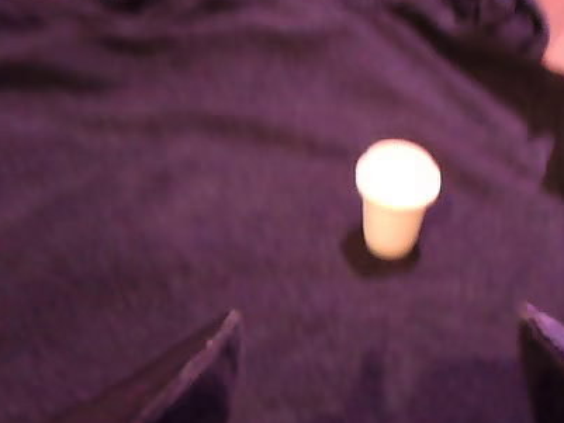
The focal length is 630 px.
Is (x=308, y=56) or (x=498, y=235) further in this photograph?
(x=308, y=56)

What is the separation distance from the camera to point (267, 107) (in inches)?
14.55

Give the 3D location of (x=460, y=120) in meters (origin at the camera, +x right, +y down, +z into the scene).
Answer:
(0.101, -0.052, 0.352)

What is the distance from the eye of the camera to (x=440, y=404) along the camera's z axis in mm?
229

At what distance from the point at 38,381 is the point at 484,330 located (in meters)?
0.168

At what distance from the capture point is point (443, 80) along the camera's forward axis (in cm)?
37.6

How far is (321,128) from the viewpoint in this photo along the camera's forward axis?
0.356 meters

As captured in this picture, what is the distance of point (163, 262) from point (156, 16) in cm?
20.9

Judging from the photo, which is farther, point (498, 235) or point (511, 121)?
point (511, 121)

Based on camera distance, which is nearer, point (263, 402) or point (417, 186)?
point (263, 402)

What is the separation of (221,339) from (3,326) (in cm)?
17.0

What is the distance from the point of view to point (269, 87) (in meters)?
0.380

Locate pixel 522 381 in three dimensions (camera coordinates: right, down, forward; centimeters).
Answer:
(9.0, 6.4, 23.4)

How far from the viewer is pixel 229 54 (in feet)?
1.299

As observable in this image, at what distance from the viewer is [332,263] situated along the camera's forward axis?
0.929 feet

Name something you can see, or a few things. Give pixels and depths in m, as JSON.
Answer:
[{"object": "capsule", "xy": [397, 198], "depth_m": 0.261}]

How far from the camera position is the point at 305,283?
0.275 meters

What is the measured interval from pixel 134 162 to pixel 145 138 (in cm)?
2.0
